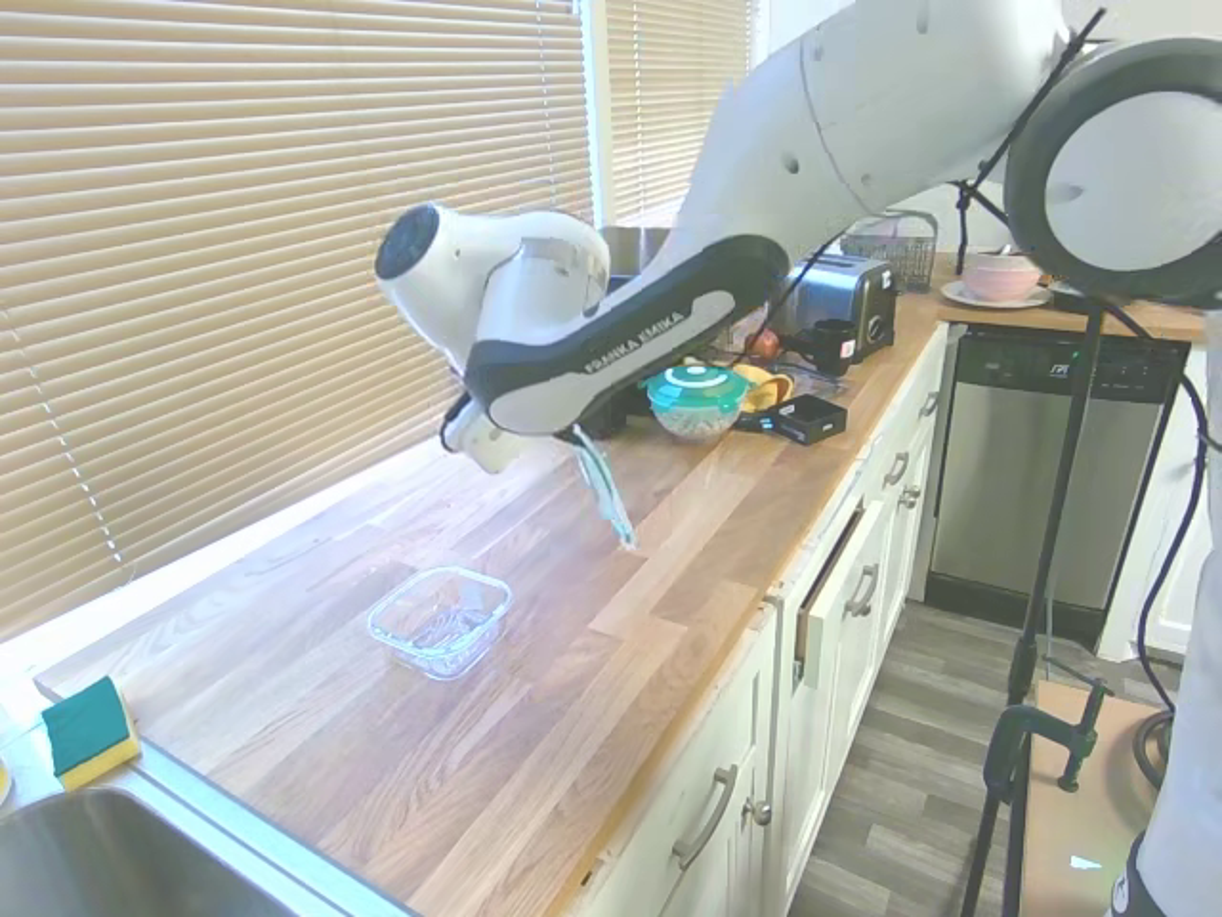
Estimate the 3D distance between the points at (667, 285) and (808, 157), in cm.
10.5
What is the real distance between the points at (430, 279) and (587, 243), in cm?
12.2
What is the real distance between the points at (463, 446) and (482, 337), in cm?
18.8
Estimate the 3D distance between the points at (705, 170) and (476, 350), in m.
0.21
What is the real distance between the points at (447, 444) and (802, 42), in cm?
45.5
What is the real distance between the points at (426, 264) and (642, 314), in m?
0.19
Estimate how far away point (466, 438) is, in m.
0.71
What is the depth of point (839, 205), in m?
0.43
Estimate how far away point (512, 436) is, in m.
0.76
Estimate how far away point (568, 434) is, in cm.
83.1
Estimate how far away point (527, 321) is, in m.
0.54
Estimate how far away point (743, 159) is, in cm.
42.9
